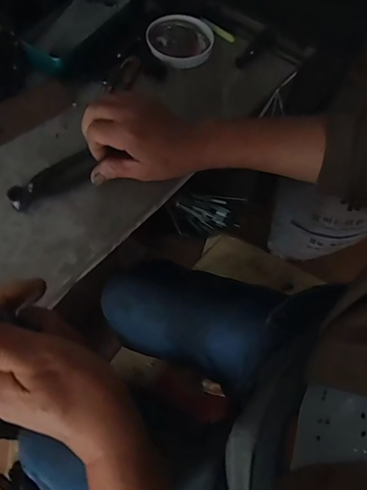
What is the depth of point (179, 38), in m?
0.508
